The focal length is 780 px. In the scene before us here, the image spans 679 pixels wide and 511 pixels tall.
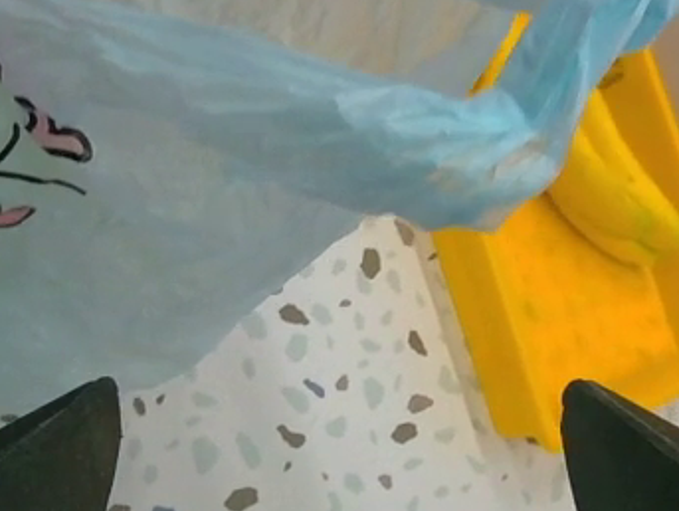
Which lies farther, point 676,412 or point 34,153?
point 676,412

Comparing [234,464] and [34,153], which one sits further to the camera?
[234,464]

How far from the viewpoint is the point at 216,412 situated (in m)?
0.437

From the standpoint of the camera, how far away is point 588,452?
0.131 metres

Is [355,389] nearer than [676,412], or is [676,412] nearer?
[355,389]

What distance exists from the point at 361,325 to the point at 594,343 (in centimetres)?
21.1

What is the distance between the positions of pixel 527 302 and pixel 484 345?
75mm

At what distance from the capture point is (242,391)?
448mm

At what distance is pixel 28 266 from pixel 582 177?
1.352 feet

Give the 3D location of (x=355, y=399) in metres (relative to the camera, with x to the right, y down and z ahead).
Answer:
(0.010, 0.090, 0.485)

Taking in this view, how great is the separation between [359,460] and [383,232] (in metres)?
0.153

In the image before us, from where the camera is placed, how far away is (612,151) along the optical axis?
566 millimetres

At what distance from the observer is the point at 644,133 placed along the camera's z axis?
638 mm

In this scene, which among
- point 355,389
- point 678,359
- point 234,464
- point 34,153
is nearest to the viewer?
point 34,153

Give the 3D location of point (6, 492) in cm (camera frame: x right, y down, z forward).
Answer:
(-4.3, 3.0, 9.8)

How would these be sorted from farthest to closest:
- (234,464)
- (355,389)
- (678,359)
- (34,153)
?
(678,359), (355,389), (234,464), (34,153)

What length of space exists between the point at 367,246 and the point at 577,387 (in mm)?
381

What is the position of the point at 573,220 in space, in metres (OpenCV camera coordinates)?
(0.182, -0.027, 0.609)

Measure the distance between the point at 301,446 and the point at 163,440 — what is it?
85mm

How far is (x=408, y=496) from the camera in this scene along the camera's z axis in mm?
485

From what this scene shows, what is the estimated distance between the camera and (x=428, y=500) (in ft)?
1.614

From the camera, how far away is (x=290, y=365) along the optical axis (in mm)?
469

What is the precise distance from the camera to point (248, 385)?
45.1cm
